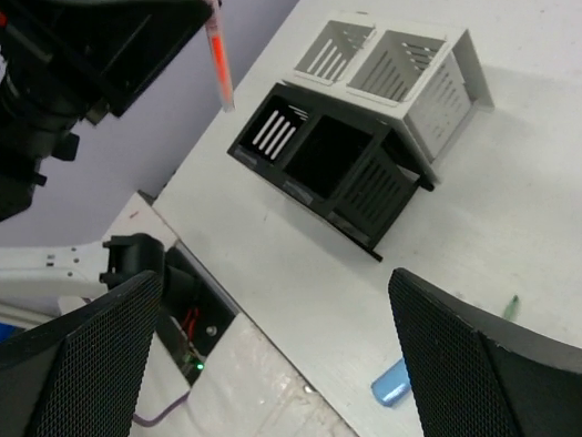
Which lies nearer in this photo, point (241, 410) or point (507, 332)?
point (507, 332)

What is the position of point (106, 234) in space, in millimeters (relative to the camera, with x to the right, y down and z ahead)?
(-360, 31, 839)

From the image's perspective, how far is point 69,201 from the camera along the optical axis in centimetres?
77.1

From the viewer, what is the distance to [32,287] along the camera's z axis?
505 mm

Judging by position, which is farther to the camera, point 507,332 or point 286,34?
point 286,34

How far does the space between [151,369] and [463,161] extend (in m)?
0.52

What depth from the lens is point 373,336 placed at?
475 mm

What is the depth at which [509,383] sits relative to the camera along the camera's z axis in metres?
0.08

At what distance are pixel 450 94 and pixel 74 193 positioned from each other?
0.64 m

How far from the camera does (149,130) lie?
80.2 cm

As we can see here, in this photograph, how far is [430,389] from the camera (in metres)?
0.12

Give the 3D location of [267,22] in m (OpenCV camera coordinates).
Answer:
(-0.046, -0.384, 0.850)

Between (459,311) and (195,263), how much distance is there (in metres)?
0.60

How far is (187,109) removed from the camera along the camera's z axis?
2.724 ft

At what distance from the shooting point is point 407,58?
1.598 feet

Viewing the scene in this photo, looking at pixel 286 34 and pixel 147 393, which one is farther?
pixel 286 34

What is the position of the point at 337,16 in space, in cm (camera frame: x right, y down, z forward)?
(5.5, -24.2, 52.0)

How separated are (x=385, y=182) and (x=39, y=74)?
0.33m

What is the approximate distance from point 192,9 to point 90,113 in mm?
93

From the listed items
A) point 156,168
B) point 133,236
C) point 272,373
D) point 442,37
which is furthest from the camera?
point 156,168

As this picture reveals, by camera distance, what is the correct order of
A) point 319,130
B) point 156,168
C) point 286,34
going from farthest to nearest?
point 156,168 → point 286,34 → point 319,130

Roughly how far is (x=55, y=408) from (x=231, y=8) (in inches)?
32.67

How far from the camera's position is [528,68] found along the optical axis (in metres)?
0.50
